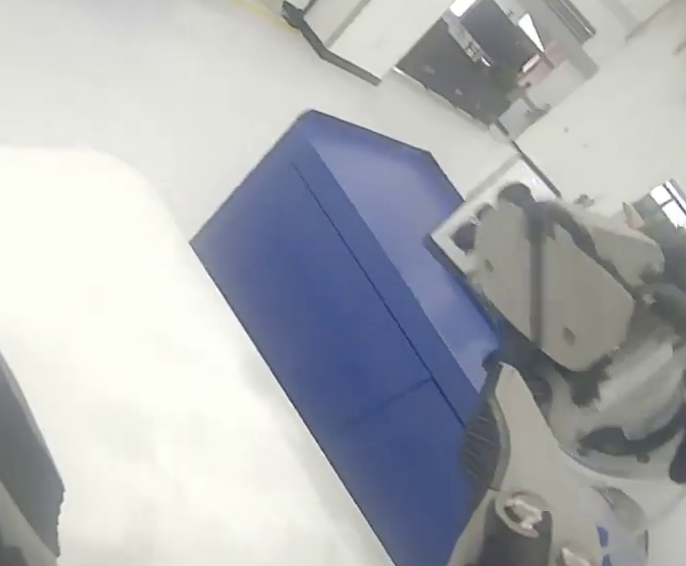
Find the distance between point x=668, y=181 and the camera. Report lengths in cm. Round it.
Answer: 604
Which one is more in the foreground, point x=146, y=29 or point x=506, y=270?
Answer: point x=506, y=270
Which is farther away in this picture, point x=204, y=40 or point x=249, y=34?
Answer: point x=249, y=34
